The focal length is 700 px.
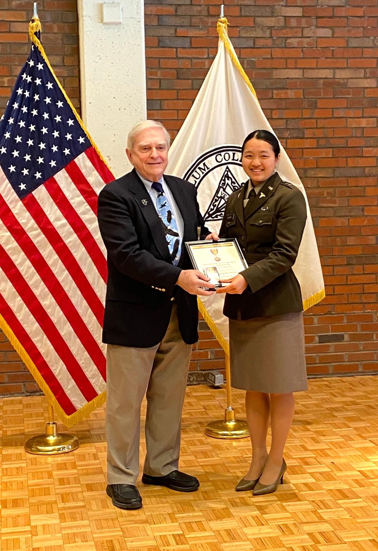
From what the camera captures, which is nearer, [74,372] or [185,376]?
[185,376]

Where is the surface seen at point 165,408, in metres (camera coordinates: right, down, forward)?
(-0.10, 0.58, 3.03)

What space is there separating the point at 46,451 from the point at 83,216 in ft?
3.99

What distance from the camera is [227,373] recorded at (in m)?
3.85

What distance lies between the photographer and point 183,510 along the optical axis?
2.84 m

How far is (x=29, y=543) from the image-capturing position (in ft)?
8.44

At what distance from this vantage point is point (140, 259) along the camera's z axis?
2.71m

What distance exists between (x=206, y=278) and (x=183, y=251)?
0.86 ft

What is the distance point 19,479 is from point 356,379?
261 cm

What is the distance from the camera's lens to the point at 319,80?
4.81m

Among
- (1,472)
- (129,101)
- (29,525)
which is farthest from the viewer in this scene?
(129,101)

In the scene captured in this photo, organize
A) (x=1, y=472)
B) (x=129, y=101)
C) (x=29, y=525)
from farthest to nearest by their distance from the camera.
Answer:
1. (x=129, y=101)
2. (x=1, y=472)
3. (x=29, y=525)

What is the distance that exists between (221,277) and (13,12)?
270 cm

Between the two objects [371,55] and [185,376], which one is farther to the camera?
[371,55]

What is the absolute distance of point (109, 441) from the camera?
2931 millimetres

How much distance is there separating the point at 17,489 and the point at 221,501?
3.00ft

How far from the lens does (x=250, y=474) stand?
10.0 ft

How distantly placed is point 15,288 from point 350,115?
2.67 meters

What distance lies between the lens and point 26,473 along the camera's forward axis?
3.30 meters

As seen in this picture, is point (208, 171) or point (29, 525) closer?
point (29, 525)

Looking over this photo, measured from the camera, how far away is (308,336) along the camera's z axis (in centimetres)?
499

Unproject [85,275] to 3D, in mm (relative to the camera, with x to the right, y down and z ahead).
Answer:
(-538, -2, 3641)

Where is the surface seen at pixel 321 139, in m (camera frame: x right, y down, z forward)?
(0.92, -0.95, 4.86)
